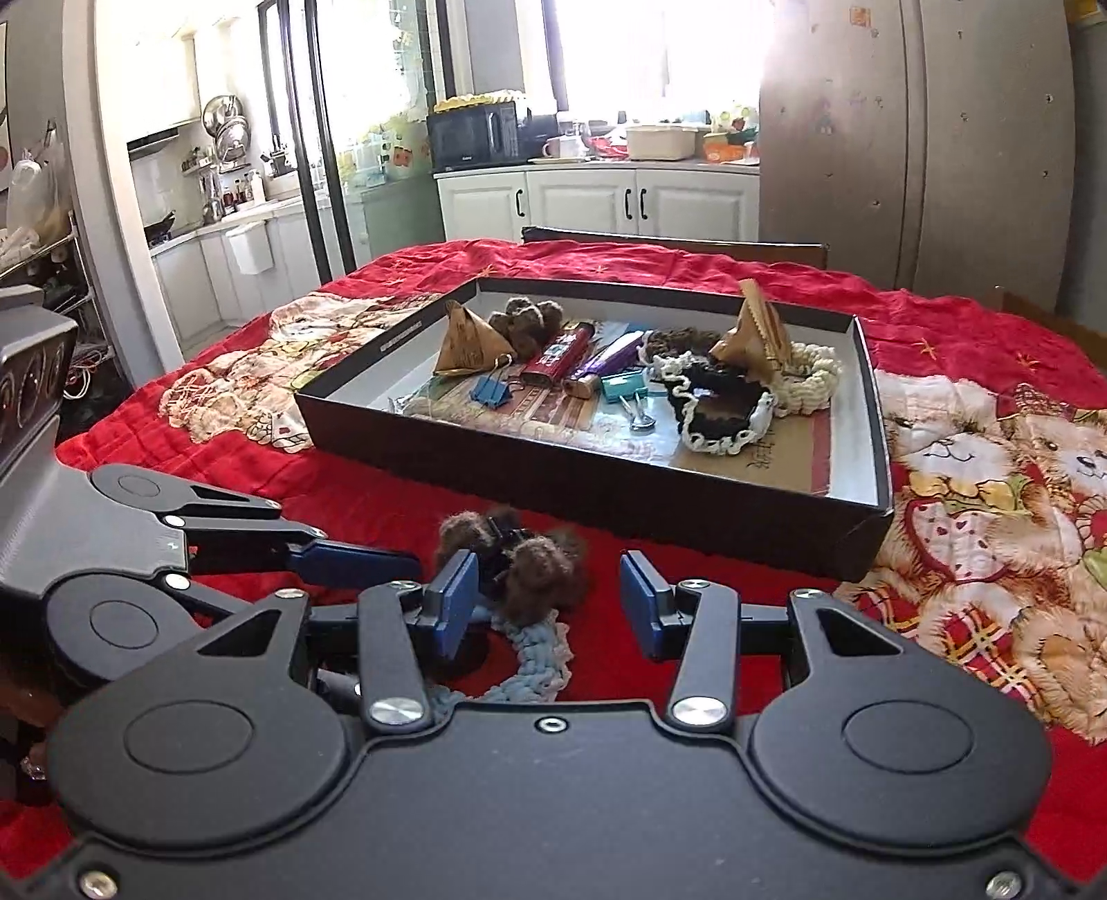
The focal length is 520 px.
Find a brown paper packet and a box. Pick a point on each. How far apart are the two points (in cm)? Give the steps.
Brown paper packet: pixel (474, 348), depth ≈ 34.5 cm
Box: pixel (809, 495), depth ≈ 17.4 cm
Difference across the image ≈ 16.8 cm
Depth difference = 34.5 - 17.4 = 17.1 cm
Distance = √(difference across the image² + depth difference²) = √(16.8² + 17.1²) = 24.0 cm
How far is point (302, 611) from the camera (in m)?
0.076
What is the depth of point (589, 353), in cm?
37.0
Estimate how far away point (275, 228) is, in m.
2.391
